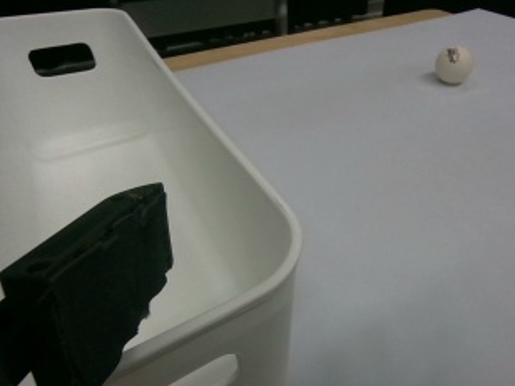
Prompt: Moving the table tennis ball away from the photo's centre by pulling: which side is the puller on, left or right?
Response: right

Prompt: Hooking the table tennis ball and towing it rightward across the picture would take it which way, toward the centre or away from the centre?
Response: away from the centre

